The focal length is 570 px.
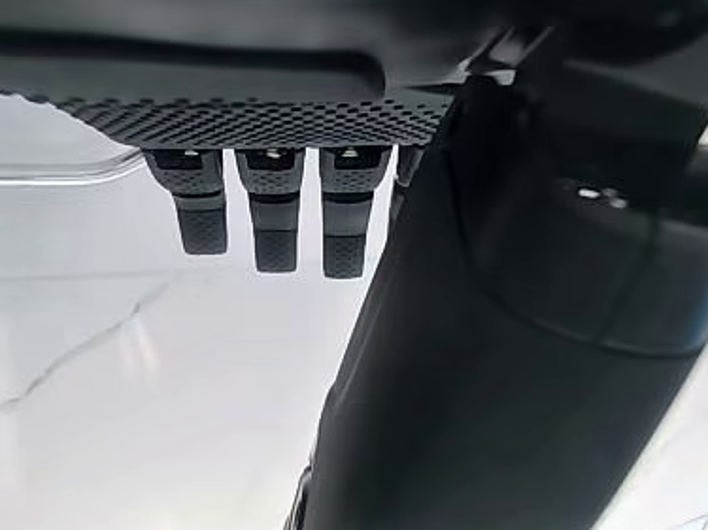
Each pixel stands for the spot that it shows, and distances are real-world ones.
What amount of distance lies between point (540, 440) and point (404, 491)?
0.02 metres

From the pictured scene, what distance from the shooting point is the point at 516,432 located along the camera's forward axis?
72 millimetres

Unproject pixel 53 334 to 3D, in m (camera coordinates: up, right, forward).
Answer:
(-0.083, -0.357, 0.659)

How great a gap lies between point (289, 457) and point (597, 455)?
3.088 ft

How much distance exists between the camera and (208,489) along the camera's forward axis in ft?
2.89

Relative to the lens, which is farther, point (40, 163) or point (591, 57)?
point (40, 163)

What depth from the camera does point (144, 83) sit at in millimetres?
65

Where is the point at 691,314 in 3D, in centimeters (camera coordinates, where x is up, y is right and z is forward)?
(-0.5, 3.5, 6.2)

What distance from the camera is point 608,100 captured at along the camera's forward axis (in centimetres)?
5.9

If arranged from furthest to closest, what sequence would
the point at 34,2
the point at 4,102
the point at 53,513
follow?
the point at 53,513, the point at 4,102, the point at 34,2

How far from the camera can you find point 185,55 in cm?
5.9

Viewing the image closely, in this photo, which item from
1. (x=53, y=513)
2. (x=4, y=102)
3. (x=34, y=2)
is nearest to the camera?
(x=34, y=2)

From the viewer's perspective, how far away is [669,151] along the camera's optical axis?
5.9 cm

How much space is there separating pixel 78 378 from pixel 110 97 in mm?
718

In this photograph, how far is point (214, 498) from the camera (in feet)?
2.94

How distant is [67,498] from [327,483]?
81.7cm

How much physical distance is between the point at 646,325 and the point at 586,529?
0.03 meters

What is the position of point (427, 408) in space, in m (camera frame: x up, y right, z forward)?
(-0.018, 0.009, 0.074)

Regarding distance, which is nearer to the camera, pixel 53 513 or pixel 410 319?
pixel 410 319

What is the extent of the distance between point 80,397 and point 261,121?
2.351 ft

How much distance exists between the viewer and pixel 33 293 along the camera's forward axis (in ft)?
2.06

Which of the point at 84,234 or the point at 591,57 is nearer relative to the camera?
the point at 591,57

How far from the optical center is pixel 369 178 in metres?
0.16
